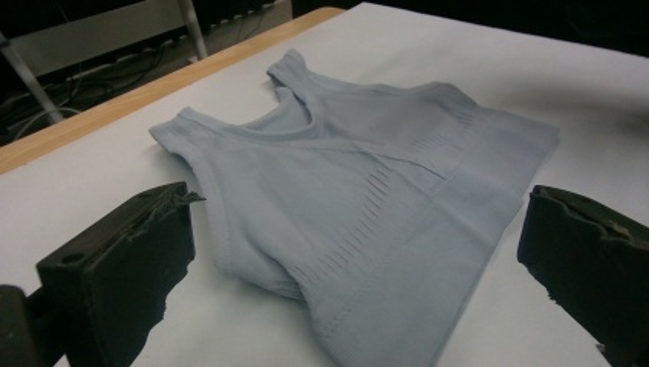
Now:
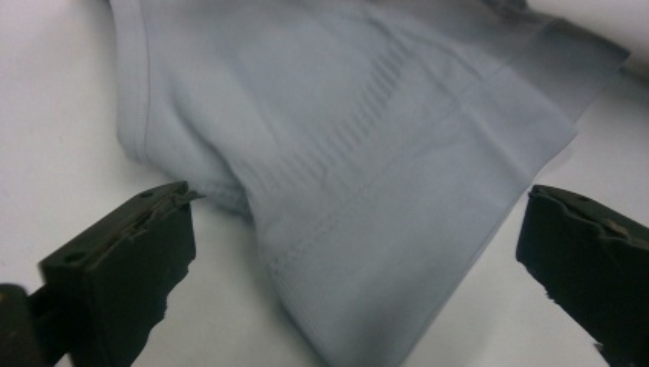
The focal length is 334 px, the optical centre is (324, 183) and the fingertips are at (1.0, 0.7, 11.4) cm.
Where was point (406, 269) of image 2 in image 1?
[414, 323]
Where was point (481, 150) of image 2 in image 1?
[453, 228]
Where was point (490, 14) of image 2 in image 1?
[450, 120]
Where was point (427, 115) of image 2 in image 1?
[410, 210]
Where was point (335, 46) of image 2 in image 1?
[340, 174]
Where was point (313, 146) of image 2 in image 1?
[336, 246]
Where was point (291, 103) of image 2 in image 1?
[318, 219]
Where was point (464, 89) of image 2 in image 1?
[433, 187]
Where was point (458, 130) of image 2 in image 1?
[434, 217]
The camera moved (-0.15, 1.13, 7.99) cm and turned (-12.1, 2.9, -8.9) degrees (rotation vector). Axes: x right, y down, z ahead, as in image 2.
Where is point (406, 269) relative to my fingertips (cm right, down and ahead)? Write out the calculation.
Same point in image 1: (414, 323)
Lens distortion: small
Corrected for the turn = (414, 323) rotated by (12.1, -2.9, 8.9) degrees = (375, 255)
Parallax in x = 375 − 406 = -31 px
Pixels from centre = 375 − 324 = 51 px
Depth = (focal length × move right − pixels from centre × move ahead) ÷ parallax = (334 × (-0.15) − 51 × 7.99) ÷ (-31) = (-50.1 − 407.49) ÷ (-31) = -457.59 ÷ (-31) = 14.8 cm
Right of the camera = (x − centre x) × depth ÷ focal length = (406 − 324) × 14.8 ÷ 334 = 3.6 cm
Down from the camera = (y − centre y) × depth ÷ focal length = (269 − 183) × 14.8 ÷ 334 = 3.8 cm
From the fingertips = (right, down, depth) − fingertips = (3.6, 3.8, 14.8) − (1.0, 0.7, 11.4) = (2.6, 3.1, 3.4) cm
If I closed now, would that point be between the fingertips? no
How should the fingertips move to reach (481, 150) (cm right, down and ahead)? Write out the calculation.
Same point in image 1: (453, 228)
Lens distortion: small
Corrected for the turn = (453, 228) rotated by (12.1, -2.9, 8.9) degrees = (430, 175)
Parallax in x = 430 − 481 = -51 px
Pixels from centre = 430 − 324 = 106 px
Depth = (focal length × move right − pixels from centre × move ahead) ÷ parallax = (334 × (-0.15) − 106 × 7.99) ÷ (-51) = (-50.1 − 846.94) ÷ (-51) = -897.04 ÷ (-51) = 17.6 cm
Right of the camera = (x − centre x) × depth ÷ focal length = (481 − 324) × 17.6 ÷ 334 = 8.3 cm
Down from the camera = (y − centre y) × depth ÷ focal length = (150 − 183) × 17.6 ÷ 334 = -1.7 cm
From the fingertips = (right, down, depth) − fingertips = (8.3, -1.7, 17.6) − (1.0, 0.7, 11.4) = (7.3, -2.4, 6.2) cm
If I closed now, would that point be between the fingertips? no
